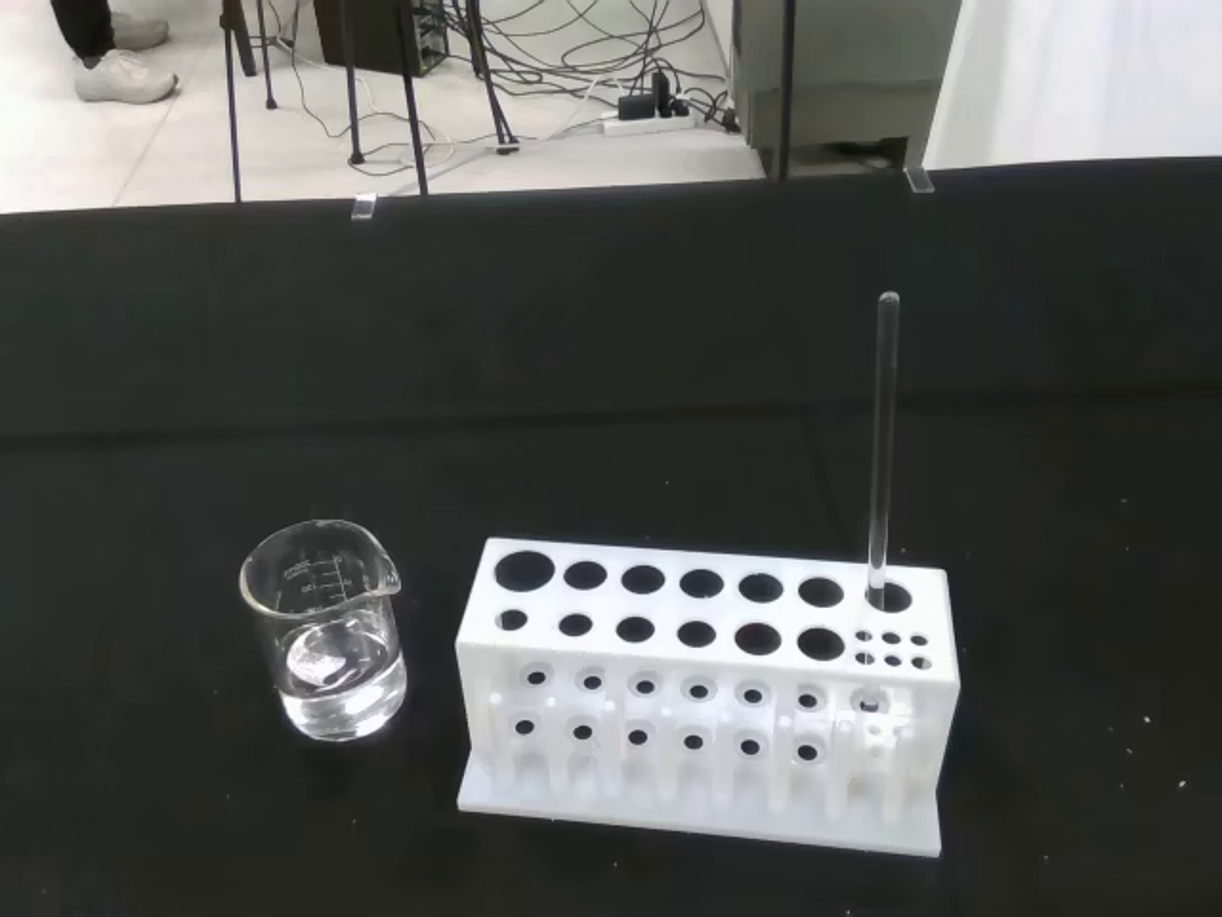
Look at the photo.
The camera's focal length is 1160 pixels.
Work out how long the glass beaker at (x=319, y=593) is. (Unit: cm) 11.4
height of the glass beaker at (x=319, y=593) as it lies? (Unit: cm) 9.8
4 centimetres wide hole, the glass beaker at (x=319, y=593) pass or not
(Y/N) N
